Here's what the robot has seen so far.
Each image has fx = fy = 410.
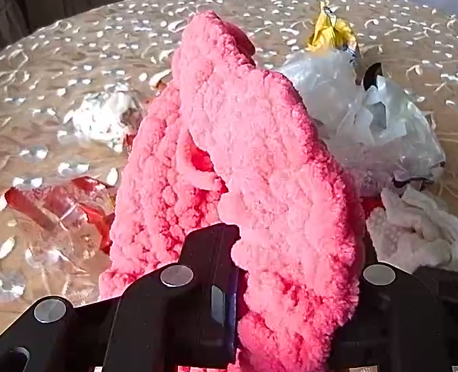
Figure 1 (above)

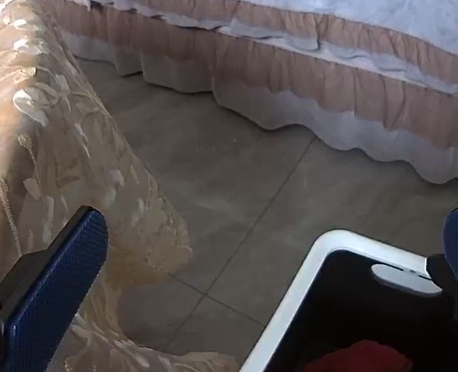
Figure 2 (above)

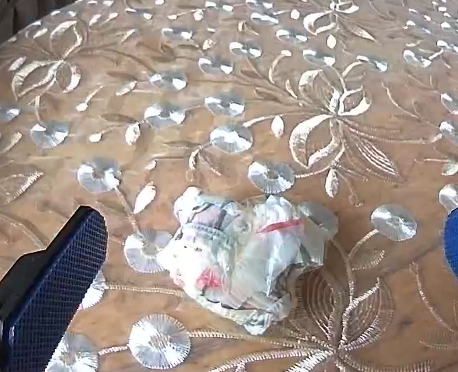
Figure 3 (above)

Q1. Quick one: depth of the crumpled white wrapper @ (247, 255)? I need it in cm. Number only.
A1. 14.6

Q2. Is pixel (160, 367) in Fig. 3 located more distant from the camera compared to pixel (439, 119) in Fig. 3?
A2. no

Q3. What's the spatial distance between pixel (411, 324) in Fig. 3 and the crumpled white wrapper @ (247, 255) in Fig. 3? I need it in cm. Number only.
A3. 8.5

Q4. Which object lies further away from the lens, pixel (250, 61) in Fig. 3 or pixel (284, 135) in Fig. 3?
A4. pixel (250, 61) in Fig. 3

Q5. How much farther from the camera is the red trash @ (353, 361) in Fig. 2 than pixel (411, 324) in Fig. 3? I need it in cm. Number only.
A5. 33.1

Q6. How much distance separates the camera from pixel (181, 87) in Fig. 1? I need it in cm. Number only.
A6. 11.2

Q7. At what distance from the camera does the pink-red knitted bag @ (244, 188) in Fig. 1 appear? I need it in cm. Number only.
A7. 9.0

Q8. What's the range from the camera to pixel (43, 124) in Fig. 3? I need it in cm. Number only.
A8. 23.3

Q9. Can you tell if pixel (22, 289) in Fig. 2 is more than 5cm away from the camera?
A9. yes

